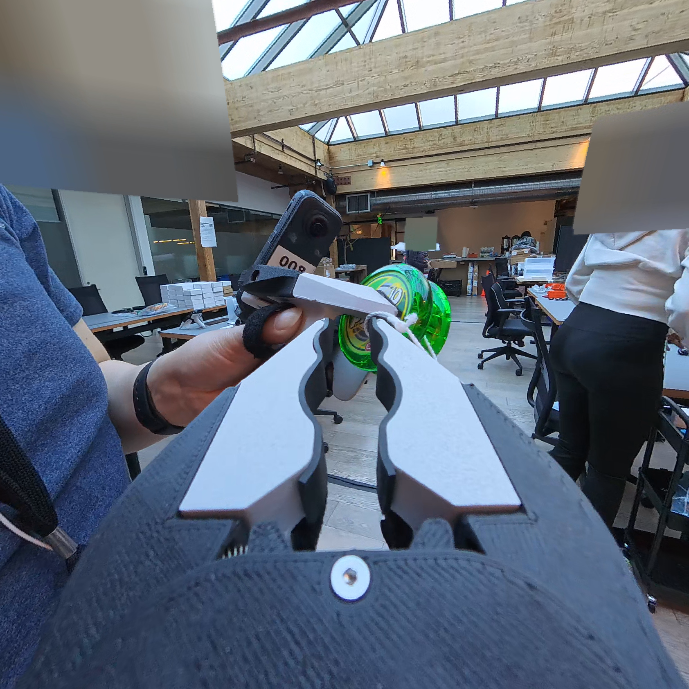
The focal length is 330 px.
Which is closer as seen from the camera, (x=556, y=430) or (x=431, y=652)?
(x=431, y=652)

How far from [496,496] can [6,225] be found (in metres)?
0.320

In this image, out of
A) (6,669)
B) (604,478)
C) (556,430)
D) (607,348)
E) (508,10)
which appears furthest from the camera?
(508,10)

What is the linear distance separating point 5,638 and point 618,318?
51.93 inches

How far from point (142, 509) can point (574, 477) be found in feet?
5.352

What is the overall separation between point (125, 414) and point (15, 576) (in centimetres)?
11.8

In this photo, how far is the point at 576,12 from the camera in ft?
9.444

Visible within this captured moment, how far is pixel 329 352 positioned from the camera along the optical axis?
0.131 meters

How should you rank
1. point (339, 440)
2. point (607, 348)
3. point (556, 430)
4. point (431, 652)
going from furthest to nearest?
1. point (339, 440)
2. point (556, 430)
3. point (607, 348)
4. point (431, 652)

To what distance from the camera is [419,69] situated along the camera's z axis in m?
3.452

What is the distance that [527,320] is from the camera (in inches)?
62.55

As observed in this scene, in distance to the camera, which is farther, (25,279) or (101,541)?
(25,279)

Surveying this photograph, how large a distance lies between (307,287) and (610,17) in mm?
4497

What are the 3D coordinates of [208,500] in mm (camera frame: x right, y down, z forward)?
(-27, 31, 66)

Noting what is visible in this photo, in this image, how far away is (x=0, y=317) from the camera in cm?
19.1

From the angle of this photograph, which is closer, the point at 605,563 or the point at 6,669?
the point at 605,563

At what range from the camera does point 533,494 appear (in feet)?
0.211

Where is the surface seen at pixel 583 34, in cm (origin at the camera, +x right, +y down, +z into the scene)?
(214.1, -275.7, 289.7)

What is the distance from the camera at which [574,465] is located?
1.264 meters

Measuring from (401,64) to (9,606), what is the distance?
461.3cm

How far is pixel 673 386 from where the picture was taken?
1162 mm

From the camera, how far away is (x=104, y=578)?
2.15 inches

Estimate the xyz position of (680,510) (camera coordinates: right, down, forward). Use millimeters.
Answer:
(1048, 520, 981)
